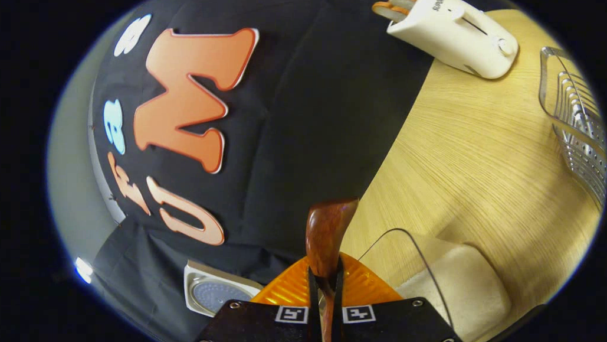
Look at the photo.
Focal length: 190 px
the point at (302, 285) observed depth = 0.09 m
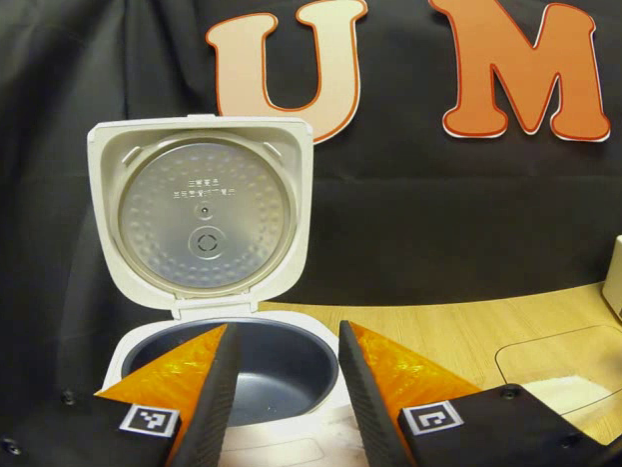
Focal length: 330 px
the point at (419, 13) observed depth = 0.40 m
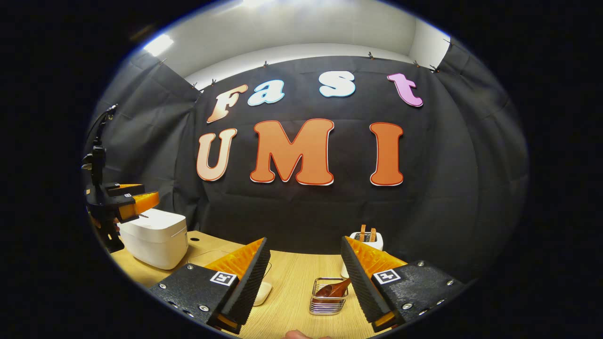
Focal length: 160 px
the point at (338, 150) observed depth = 0.61 m
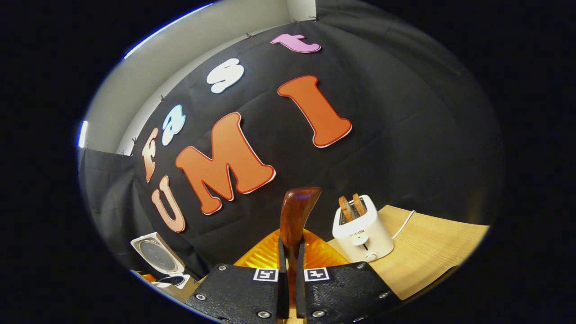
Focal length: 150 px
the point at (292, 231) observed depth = 0.10 m
